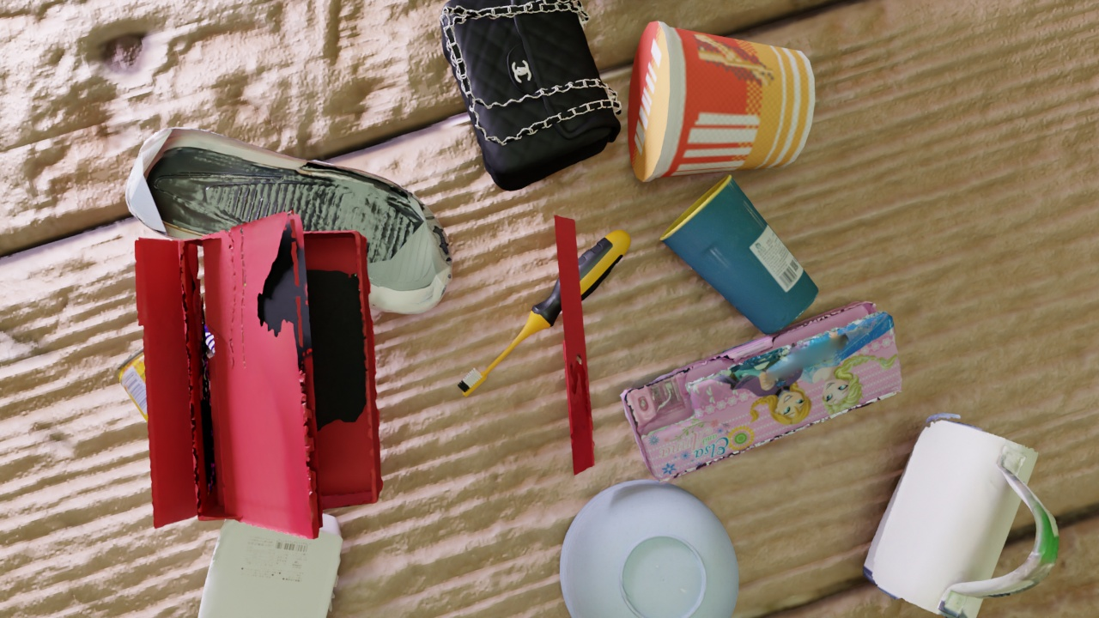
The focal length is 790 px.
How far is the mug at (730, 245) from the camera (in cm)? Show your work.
Edge pixels: (691, 205), (801, 314)
Physical size across the view ≈ 13.0 cm
Size in pixels = √((801 − 691)² + (314 − 205)²) = 155 px
Distance = focal length × physical size / size in pixels = 790 × 13.0 / 155 = 66.3 cm
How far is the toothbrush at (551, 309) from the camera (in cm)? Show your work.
Edge pixels: (625, 231), (468, 395)
Physical size across the view ≈ 19.5 cm
Size in pixels = √((625 − 468)² + (395 − 231)²) = 227 px
Distance = focal length × physical size / size in pixels = 790 × 19.5 / 227 = 67.9 cm
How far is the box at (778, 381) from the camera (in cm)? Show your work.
Edge pixels: (635, 439), (895, 340)
Physical size across the view ≈ 23.1 cm
Size in pixels = √((895 − 635)² + (439 − 340)²) = 278 px
Distance = focal length × physical size / size in pixels = 790 × 23.1 / 278 = 65.6 cm
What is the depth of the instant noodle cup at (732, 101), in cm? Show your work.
Edge pixels: (628, 101), (815, 101)
Physical size across the view ≈ 15.3 cm
Size in pixels = 815 − 628 = 187 px
Distance = focal length × physical size / size in pixels = 790 × 15.3 / 187 = 64.6 cm
